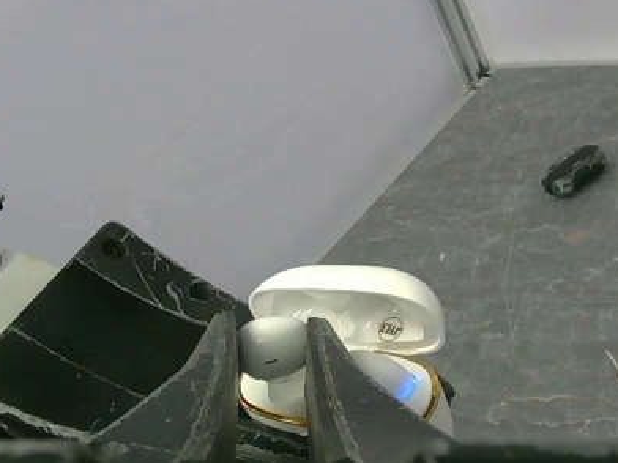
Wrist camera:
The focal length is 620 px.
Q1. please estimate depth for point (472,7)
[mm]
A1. 862 millimeters.

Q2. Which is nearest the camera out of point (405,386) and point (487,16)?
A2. Point (405,386).

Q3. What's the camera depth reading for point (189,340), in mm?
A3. 189 millimeters.

